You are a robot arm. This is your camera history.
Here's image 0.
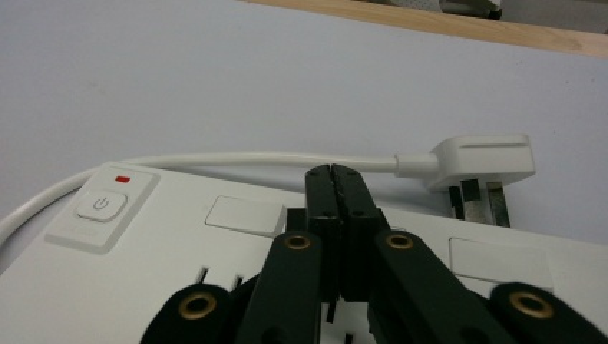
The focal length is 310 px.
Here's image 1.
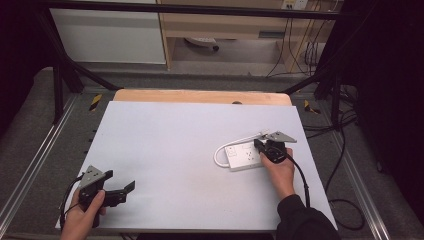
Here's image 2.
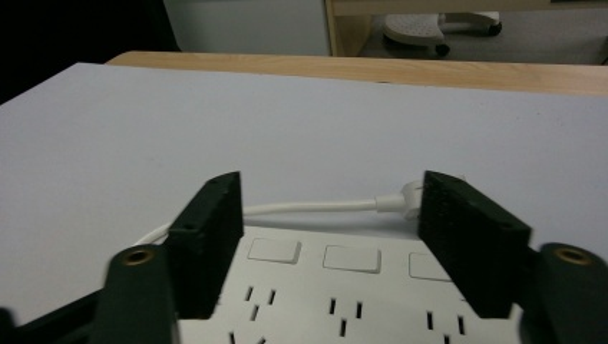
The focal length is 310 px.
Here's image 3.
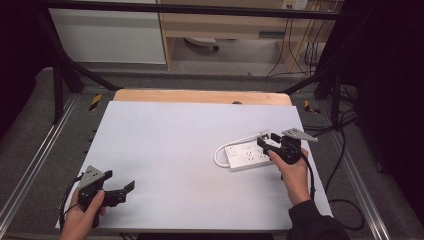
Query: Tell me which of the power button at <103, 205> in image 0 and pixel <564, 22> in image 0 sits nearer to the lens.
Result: power button at <103, 205> in image 0
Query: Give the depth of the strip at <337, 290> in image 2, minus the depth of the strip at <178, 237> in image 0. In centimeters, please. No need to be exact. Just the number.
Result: 4
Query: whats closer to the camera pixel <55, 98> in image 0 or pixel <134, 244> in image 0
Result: pixel <134, 244> in image 0
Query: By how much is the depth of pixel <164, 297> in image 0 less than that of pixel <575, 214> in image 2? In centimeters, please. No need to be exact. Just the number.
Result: 9
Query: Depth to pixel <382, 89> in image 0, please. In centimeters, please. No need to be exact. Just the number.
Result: 21
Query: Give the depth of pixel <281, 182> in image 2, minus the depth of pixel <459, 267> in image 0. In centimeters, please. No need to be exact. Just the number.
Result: 15
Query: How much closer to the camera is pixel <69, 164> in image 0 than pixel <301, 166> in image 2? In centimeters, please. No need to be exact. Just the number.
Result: 8
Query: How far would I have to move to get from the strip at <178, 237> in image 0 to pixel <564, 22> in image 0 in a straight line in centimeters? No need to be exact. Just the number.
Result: 210
